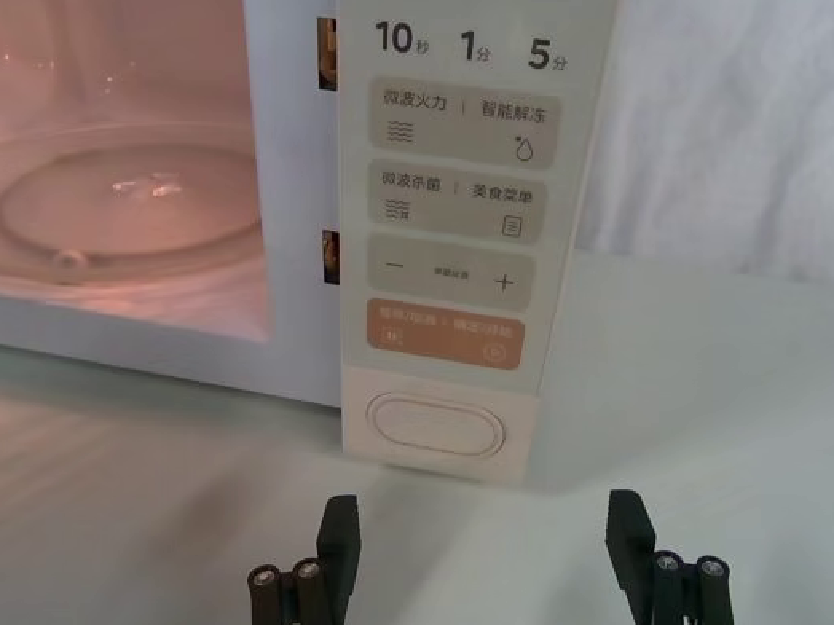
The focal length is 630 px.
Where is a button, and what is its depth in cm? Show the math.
Location: (434, 429)
Endpoints: (367, 414), (504, 438)
Size in pixels = √((504 - 367)² + (438 - 414)²) = 139 px
True size ≈ 5.8 cm
Distance = focal length × true size / size in pixels = 630 × 5.8 / 139 = 26.3 cm
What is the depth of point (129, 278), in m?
0.326
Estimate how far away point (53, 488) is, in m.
0.268
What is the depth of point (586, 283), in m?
0.470
